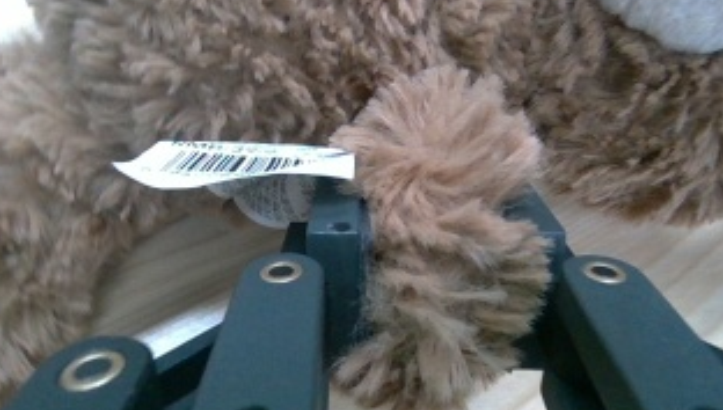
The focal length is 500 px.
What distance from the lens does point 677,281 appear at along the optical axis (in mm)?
186

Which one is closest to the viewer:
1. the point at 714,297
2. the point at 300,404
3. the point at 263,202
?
the point at 300,404

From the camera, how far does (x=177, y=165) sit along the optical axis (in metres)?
0.108

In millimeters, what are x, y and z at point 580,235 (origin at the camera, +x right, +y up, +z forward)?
(85, -12, 191)

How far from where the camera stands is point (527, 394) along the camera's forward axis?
163mm

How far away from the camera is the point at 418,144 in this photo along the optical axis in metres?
0.097

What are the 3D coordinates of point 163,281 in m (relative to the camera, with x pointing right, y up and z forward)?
(-0.068, -0.026, 0.177)

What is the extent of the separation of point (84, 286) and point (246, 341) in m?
0.127

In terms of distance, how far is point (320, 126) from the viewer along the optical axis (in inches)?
5.44

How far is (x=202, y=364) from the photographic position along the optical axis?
7.5 centimetres

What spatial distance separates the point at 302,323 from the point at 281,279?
0.012m

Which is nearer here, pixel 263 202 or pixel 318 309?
pixel 318 309

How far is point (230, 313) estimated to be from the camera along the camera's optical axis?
0.068 metres

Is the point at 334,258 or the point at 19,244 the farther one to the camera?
the point at 19,244

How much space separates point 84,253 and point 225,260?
4.4cm

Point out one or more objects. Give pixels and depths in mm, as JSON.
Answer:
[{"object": "barcode tag", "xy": [232, 163], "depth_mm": 105}]

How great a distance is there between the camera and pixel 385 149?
0.319 feet
